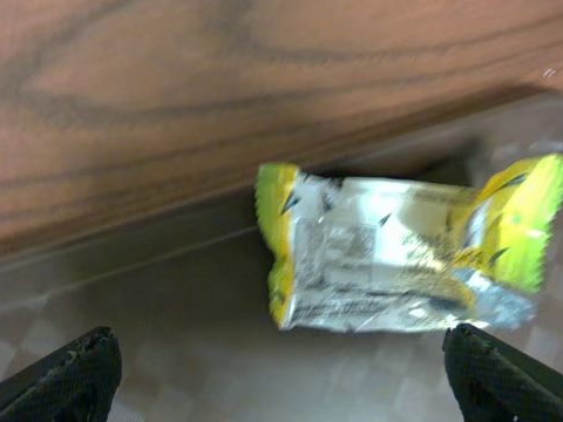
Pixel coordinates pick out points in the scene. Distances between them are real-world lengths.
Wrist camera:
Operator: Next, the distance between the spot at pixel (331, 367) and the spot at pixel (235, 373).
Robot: 0.034 m.
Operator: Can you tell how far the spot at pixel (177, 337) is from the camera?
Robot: 0.133 m.
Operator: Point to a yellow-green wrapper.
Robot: (406, 252)
